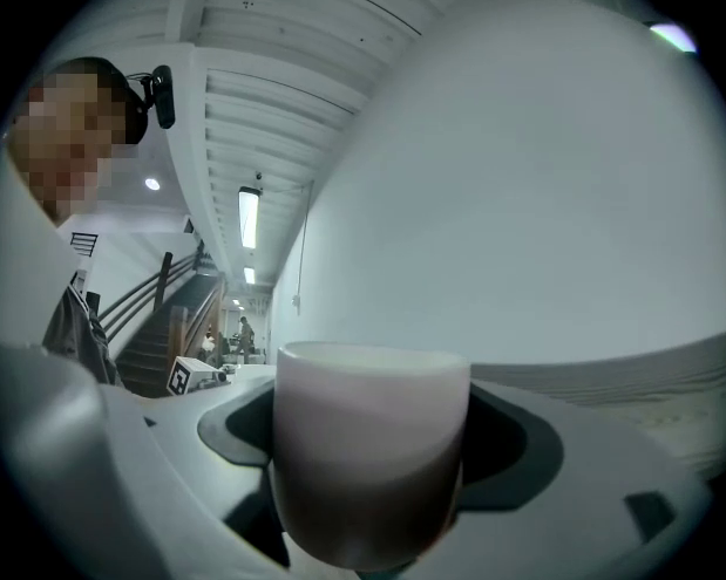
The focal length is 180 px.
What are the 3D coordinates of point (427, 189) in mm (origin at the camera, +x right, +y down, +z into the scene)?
(152, -240, 372)

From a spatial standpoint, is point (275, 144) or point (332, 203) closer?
point (332, 203)

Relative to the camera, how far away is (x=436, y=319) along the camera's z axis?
31.7cm

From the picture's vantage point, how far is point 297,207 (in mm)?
2080

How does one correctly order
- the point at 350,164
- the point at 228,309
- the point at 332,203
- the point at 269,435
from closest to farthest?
the point at 269,435
the point at 350,164
the point at 332,203
the point at 228,309

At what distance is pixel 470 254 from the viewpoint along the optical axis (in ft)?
0.890

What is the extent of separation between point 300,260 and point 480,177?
4.771 ft

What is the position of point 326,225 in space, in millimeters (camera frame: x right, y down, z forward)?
(-218, -385, 1013)

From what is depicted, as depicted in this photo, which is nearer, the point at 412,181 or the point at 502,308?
the point at 502,308

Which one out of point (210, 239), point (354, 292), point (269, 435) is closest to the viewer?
point (269, 435)

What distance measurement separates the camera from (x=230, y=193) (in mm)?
1709

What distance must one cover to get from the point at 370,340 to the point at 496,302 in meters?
0.347

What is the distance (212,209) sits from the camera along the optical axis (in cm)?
178.6

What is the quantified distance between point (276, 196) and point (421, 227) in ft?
6.925

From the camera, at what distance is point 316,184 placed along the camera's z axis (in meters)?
1.508

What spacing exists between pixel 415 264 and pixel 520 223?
21.9 centimetres

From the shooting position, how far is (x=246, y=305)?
492.4cm

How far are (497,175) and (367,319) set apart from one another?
46.6cm

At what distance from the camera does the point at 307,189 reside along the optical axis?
1776 mm

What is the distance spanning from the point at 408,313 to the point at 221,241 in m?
3.395

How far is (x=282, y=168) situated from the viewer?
1487mm

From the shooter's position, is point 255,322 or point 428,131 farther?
point 255,322

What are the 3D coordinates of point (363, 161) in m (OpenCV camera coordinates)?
(-0.003, -0.596, 0.714)
